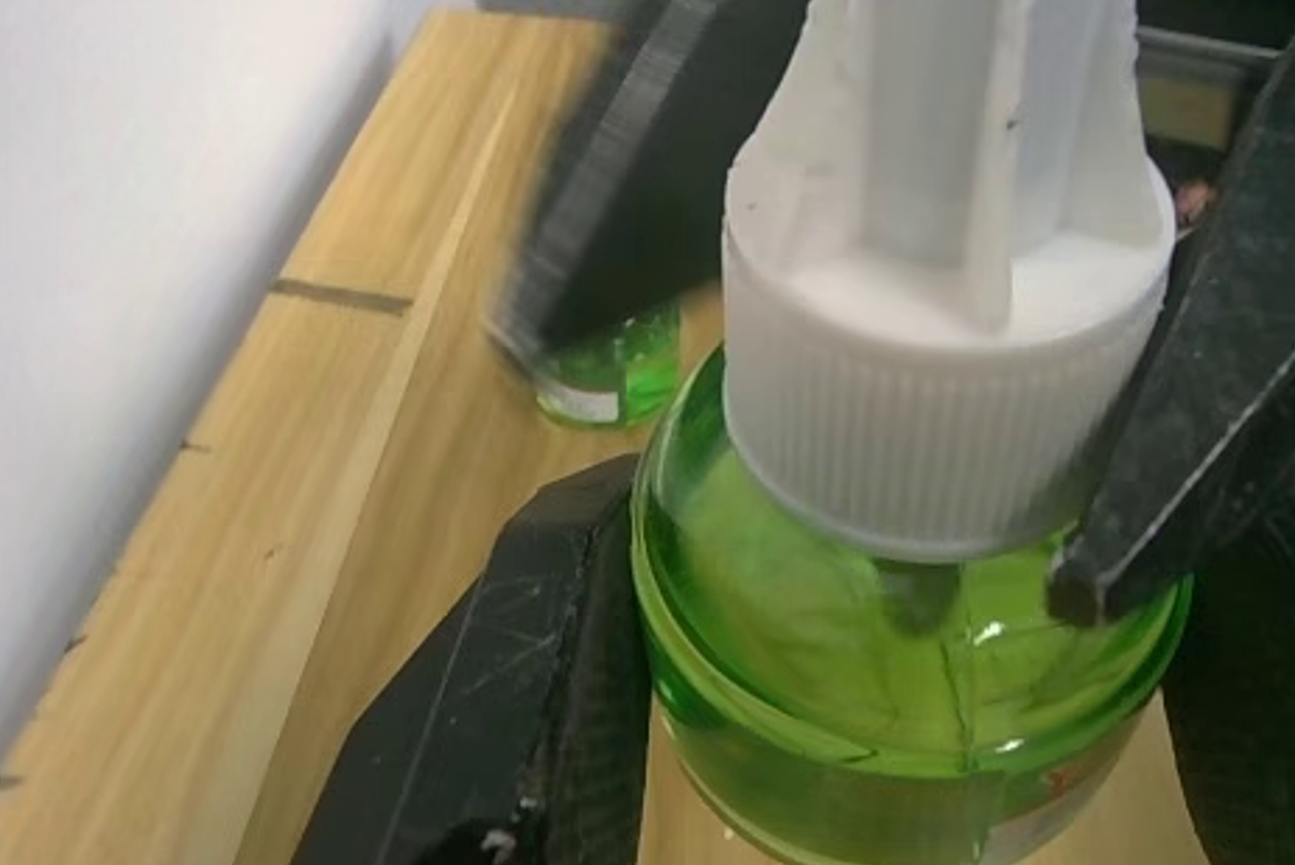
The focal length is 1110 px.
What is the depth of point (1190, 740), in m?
0.080
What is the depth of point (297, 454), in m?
0.303
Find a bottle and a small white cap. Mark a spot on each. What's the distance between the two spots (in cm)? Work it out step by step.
Bottle: at (865, 477), depth ≈ 6.0 cm
Small white cap: at (952, 208), depth ≈ 5.4 cm
Difference in the image plane ≈ 1.4 cm
Depth difference = 6.0 - 5.4 = 0.6 cm
Straight-line distance = sqrt(difference in the image plane^2 + depth difference^2) = sqrt(1.4^2 + 0.6^2) = 1.5 cm
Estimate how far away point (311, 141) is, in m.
0.407
